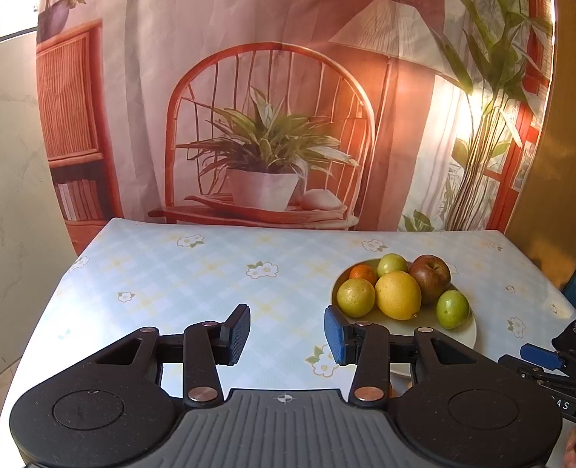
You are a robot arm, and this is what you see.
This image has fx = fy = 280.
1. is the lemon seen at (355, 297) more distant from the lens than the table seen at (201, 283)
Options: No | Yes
No
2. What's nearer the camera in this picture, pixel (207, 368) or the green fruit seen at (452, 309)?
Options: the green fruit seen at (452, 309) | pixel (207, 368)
pixel (207, 368)
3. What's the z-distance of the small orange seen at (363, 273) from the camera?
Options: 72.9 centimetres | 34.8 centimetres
34.8 centimetres
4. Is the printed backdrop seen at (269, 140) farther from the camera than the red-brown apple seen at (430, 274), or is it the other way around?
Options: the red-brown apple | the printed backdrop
the printed backdrop
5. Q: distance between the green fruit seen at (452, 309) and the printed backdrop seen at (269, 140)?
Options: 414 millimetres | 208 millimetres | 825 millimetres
414 millimetres
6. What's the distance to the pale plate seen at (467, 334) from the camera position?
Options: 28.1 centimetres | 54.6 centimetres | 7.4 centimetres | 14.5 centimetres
28.1 centimetres
